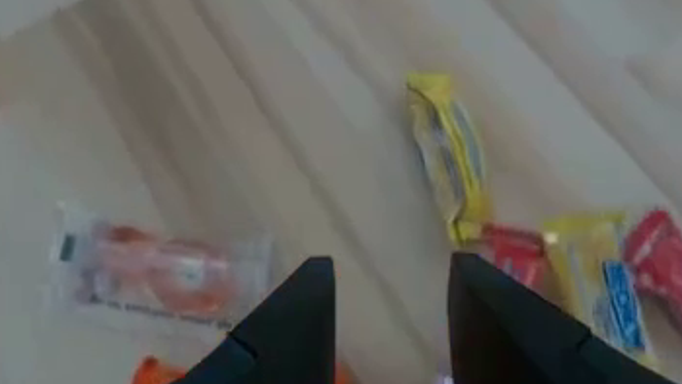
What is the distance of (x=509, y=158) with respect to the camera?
0.217m

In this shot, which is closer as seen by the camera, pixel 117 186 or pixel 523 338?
pixel 523 338

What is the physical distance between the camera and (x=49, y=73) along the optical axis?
0.232 meters

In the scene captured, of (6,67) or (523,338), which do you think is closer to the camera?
(523,338)

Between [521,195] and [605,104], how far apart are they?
46 mm

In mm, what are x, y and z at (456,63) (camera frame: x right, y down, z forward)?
(41, -46, 229)

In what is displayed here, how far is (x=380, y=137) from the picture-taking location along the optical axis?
221 mm

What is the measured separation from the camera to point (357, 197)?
0.704 feet

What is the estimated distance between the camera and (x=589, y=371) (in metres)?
0.066

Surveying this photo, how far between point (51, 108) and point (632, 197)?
0.676 ft

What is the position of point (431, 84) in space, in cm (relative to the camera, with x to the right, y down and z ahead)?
(3.0, -3.6, 21.3)

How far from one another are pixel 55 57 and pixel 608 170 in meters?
0.204

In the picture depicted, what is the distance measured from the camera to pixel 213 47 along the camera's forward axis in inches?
9.19

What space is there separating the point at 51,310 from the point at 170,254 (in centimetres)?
4.3

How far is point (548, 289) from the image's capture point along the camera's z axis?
0.632 ft

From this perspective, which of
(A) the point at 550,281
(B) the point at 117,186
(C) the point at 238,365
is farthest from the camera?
(B) the point at 117,186

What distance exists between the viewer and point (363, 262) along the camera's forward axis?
20.8cm
